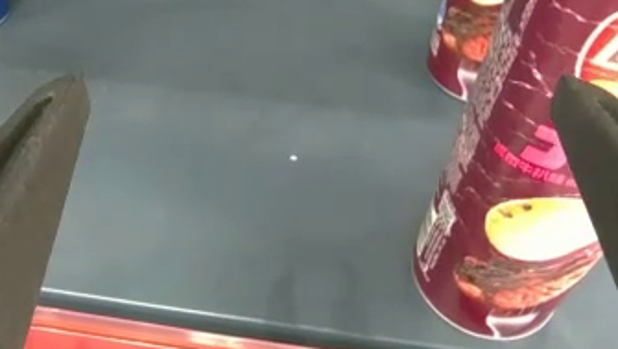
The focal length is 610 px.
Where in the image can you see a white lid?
white lid not visible

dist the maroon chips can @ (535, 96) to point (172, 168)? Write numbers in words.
eight inches

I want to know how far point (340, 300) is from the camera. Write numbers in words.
eleven inches

